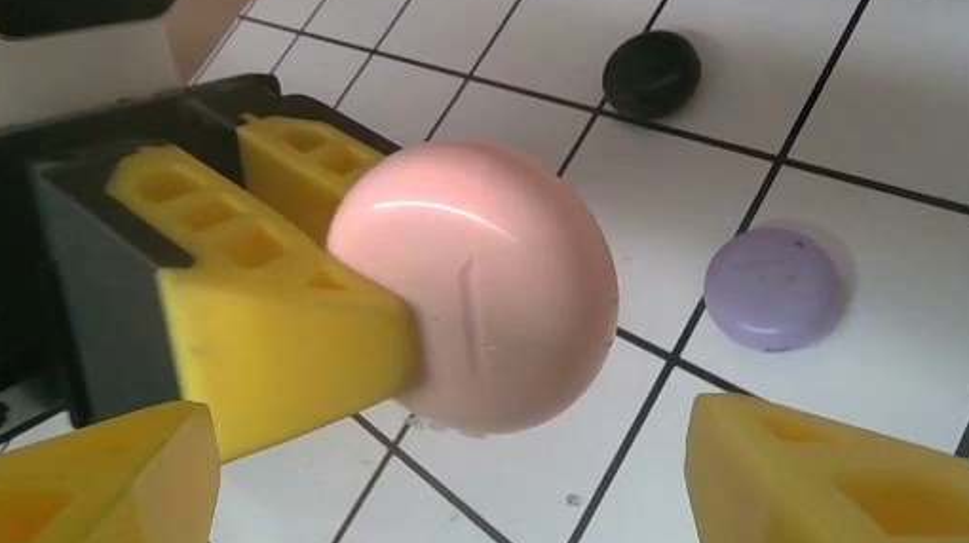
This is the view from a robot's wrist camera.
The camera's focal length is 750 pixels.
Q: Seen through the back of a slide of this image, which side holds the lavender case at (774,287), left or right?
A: left
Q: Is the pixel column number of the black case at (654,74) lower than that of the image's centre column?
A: no
